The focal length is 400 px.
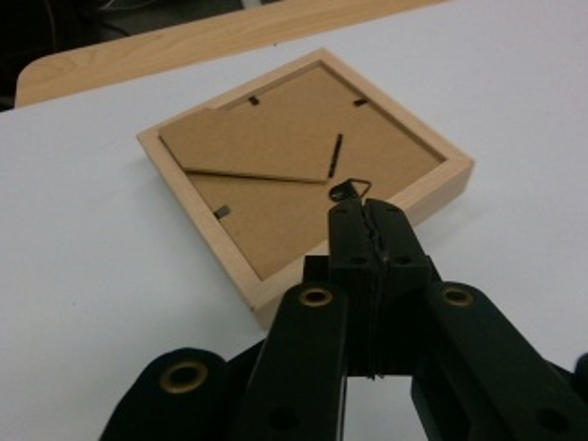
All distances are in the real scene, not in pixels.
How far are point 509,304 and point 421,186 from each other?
6.6 centimetres

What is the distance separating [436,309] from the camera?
0.223 feet

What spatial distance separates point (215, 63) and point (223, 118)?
0.105 metres

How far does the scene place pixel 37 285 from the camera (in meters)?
0.204

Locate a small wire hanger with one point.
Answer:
(351, 190)

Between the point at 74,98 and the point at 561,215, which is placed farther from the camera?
the point at 74,98

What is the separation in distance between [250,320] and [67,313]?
87 mm

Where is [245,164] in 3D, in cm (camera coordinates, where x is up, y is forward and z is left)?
(2.6, 19.1, 2.3)

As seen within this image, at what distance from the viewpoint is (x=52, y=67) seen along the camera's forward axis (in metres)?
0.348

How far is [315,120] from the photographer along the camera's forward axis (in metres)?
0.207

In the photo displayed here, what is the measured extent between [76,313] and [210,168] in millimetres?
92

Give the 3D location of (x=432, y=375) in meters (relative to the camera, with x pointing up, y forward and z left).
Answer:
(-0.028, 0.071, -0.025)

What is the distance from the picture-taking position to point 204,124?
0.687ft

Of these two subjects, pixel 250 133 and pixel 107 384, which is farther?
pixel 250 133

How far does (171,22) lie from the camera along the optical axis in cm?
147.2

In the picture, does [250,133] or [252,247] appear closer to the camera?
[252,247]

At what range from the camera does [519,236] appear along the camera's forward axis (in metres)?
0.188

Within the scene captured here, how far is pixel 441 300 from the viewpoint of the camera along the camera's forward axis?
0.070 meters
